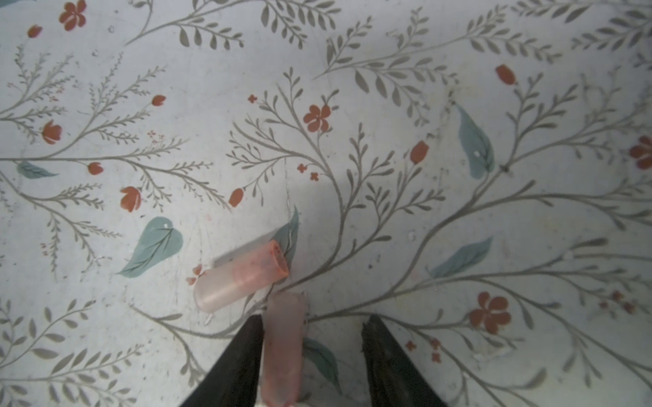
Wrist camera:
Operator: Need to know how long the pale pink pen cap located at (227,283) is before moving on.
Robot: 1.7 inches
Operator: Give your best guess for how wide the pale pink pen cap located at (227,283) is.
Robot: 0.6 inches
